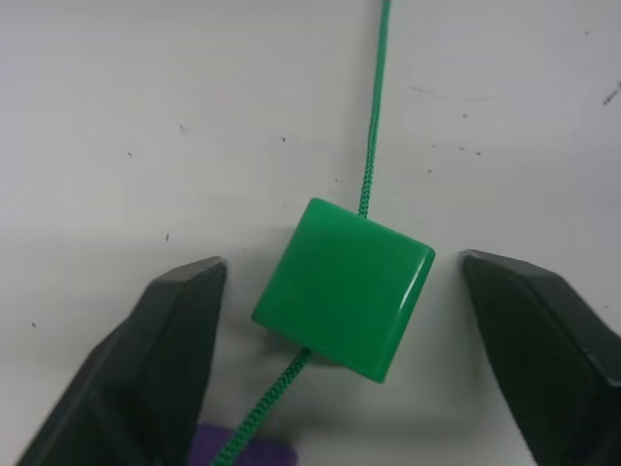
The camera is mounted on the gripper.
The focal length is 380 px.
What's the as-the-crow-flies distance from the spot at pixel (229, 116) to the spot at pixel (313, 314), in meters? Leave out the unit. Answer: 0.068
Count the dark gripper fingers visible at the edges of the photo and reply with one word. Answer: Two
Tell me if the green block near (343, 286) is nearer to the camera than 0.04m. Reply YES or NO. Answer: NO.
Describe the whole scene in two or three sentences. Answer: A green block-shaped bead threaded on a green cord sits between two dark gripper fingers. Below it, part of a purple object is visible at the bottom edge. The background is a pale surface with small dark specks and marks.
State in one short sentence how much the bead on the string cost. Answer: I can't tell its price from the photo.
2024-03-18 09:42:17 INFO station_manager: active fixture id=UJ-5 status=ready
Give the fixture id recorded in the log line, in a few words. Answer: The fixture id is UJ-5.
